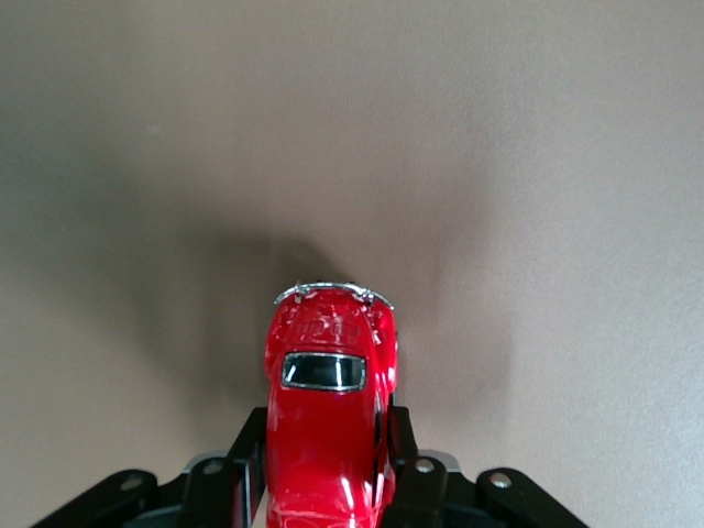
[request] What depth does the camera see pixel (627, 233) at? (in cm) Digits only.
[reply] 13.7
[request] Which one is deeper in the image, pixel (226, 244) or the toy @ (327, 418)?
[reply] pixel (226, 244)
[request] Camera-to-pixel (271, 409) range? (in cm) Digits only.
[reply] 12.9
[request] From the camera, how far is pixel (260, 218)? (in cm) Digits only.
[reply] 15.3
